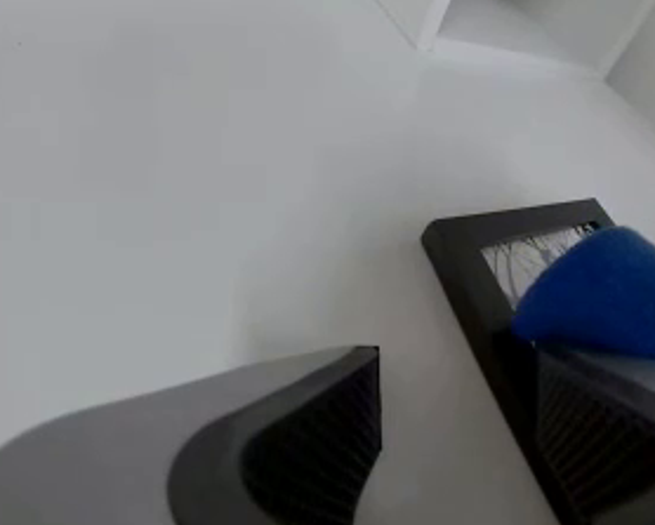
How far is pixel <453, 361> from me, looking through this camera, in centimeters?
12.1
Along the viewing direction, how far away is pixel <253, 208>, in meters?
0.144
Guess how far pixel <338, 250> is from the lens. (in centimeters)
13.9
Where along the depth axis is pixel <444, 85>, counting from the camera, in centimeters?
22.2
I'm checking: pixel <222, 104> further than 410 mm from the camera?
no
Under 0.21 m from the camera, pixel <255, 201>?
yes
